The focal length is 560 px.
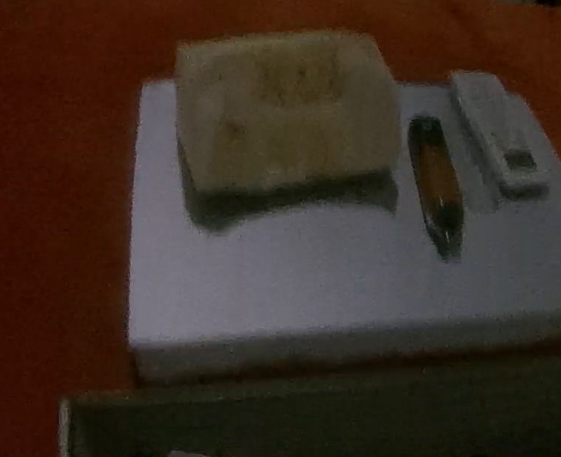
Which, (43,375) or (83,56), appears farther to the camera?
(83,56)

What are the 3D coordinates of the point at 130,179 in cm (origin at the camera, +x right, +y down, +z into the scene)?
(-12.2, -4.3, 44.7)

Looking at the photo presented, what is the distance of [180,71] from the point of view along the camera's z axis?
361 millimetres

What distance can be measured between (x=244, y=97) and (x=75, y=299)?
0.180m

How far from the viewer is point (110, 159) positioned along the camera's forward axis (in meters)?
0.460

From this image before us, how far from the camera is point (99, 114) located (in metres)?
0.496

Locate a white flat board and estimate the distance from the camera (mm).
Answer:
[357,280], 353 mm

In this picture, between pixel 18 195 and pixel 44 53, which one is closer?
pixel 18 195

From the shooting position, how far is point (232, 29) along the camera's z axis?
58.8 centimetres

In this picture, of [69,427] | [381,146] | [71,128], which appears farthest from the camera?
[71,128]

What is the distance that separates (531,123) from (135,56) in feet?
1.289

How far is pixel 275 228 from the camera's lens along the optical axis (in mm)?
374

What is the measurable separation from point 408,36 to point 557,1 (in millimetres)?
946

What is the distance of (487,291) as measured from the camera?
1.164 ft

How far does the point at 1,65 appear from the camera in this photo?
548 mm

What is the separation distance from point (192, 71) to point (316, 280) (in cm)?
15.8

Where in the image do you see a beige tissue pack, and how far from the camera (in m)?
[282,116], 0.366 m

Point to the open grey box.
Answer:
(319, 414)

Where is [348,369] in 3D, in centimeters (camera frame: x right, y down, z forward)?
(4.3, 8.8, 34.4)

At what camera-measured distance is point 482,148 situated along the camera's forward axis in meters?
0.435
